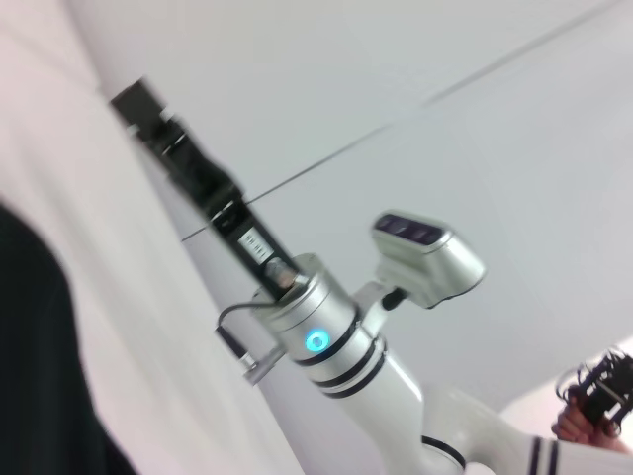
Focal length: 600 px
Is the spot at pixel (x=462, y=137) set back farther from the camera than the shirt seen at (x=41, y=345)?
(A) Yes
(B) No
A
How far off is the spot at pixel (x=328, y=153) from whoever took this picture?
(A) 51.0 centimeters
(B) 73.9 centimeters
(C) 107.2 centimeters
B
Judge whether the spot at pixel (x=495, y=228) lies more than 52 centimeters away from the camera.
(A) No
(B) Yes
B
whether the spot at pixel (x=514, y=64) is farther from the viewer than the spot at pixel (x=146, y=341)
(A) No
(B) Yes
B
How far away does the spot at pixel (x=316, y=75) sit from the point where this was shot?
(A) 18.5 centimeters
(B) 73.3 centimeters
(C) 36.8 centimeters
(D) 9.3 centimeters
B
Estimate the distance from the camera to the spot at pixel (x=84, y=29).
(A) 21.1 centimeters
(B) 39.7 centimeters
(C) 74.8 centimeters
C
